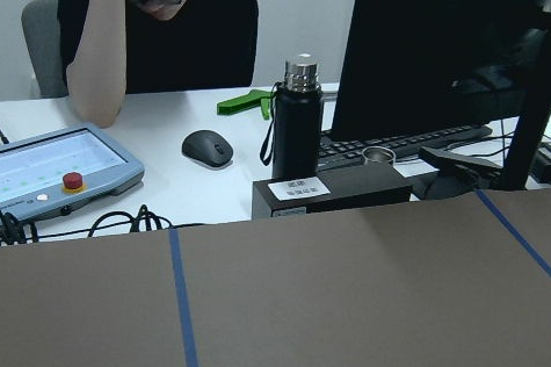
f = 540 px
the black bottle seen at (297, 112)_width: 0.061 m
